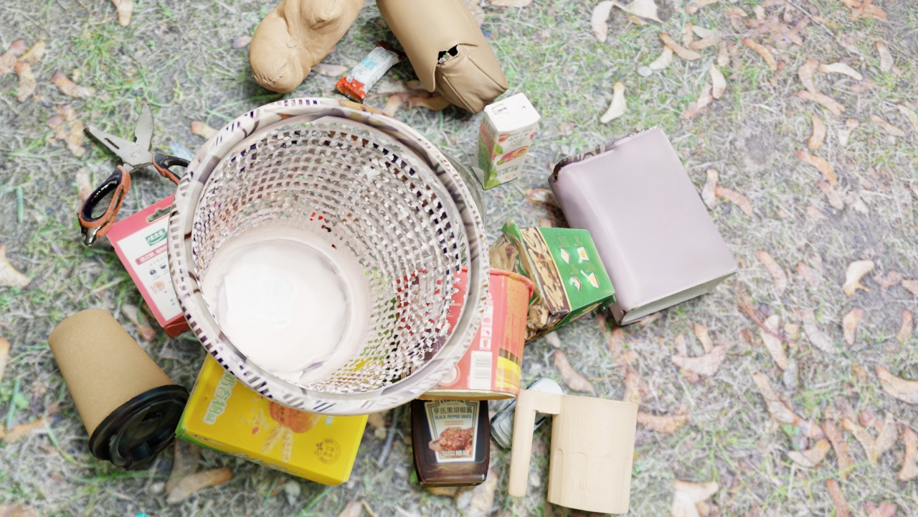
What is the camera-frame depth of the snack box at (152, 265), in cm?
69.8
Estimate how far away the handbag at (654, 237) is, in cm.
76.4
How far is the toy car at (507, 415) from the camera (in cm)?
69.3
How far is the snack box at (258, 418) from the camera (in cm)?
64.0
